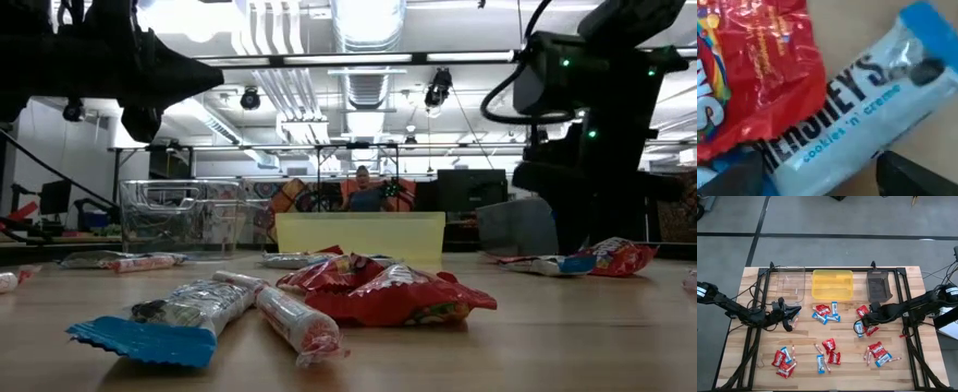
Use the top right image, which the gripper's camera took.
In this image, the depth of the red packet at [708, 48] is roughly 10.4 centimeters.
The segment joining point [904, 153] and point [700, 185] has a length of 7.5 centimeters.
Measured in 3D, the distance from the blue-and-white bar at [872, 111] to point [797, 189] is 3.6 centimeters.
